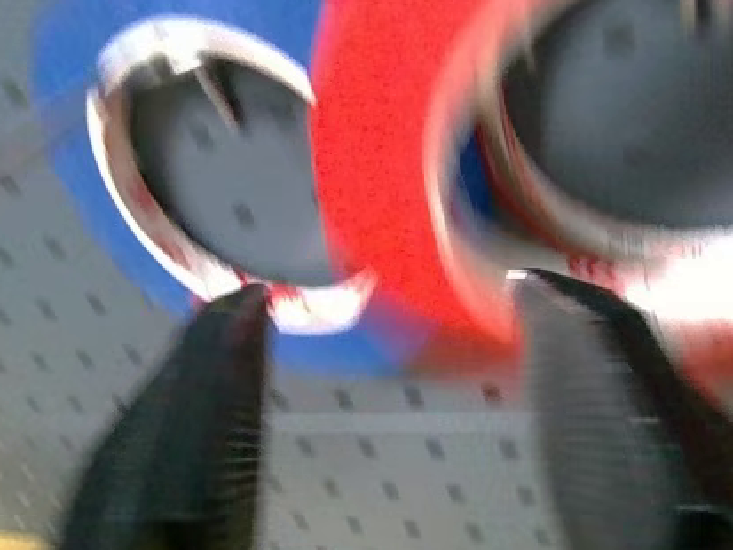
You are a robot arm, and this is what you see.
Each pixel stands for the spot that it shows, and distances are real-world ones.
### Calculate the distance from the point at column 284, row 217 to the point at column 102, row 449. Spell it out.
eleven centimetres

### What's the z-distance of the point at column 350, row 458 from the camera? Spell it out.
twenty-six centimetres

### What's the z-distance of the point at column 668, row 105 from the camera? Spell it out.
thirteen centimetres

